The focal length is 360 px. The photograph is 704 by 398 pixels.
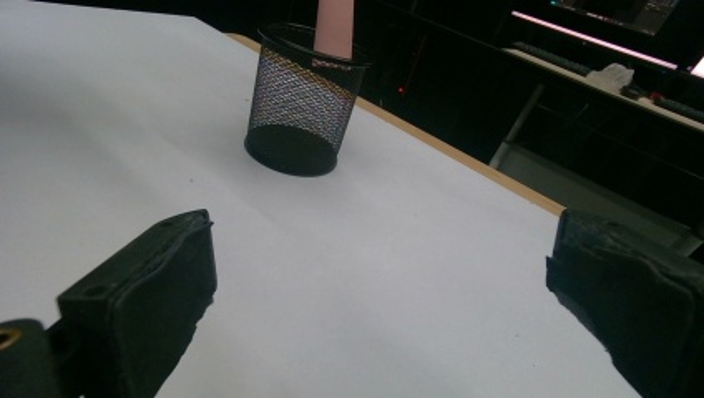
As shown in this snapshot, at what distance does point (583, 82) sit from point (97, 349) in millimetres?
1257

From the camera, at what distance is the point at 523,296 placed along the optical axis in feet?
0.837

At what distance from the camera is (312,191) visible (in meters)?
0.283

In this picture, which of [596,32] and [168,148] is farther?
[596,32]

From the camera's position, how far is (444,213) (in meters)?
0.319

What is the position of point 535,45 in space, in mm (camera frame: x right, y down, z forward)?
(738, -615, 1436)

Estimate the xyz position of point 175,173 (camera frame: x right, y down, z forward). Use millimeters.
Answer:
(-122, -18, 249)

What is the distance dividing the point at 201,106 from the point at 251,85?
10.2cm

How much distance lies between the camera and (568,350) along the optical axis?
0.222m

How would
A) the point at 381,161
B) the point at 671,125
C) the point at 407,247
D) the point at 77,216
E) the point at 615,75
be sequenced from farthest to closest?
1. the point at 615,75
2. the point at 671,125
3. the point at 381,161
4. the point at 407,247
5. the point at 77,216

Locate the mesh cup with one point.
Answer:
(306, 103)

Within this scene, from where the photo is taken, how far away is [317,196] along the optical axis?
0.279 meters

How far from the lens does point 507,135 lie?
1.634 metres

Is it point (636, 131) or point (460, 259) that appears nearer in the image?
point (460, 259)

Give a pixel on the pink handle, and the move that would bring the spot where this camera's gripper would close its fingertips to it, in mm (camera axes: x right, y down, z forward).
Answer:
[332,25], offset (-22, -131, 147)

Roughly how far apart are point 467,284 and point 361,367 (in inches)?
4.27

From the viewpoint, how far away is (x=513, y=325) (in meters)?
0.226

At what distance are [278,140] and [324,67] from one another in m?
0.067

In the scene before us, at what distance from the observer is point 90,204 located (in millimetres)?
202
